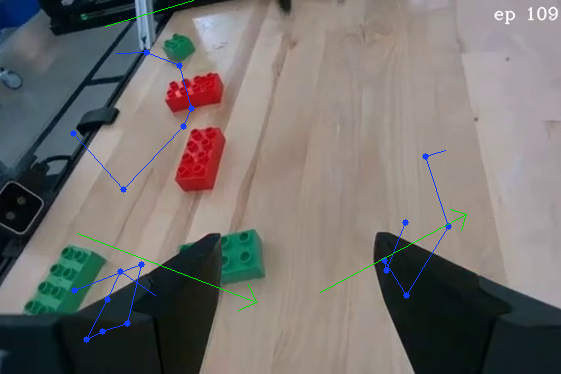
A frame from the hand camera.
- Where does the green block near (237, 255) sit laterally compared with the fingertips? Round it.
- Left by 0.03 meters.
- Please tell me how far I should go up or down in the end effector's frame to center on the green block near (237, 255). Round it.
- Down by 0.08 meters.
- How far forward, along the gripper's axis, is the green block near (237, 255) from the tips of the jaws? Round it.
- About 0.12 meters.
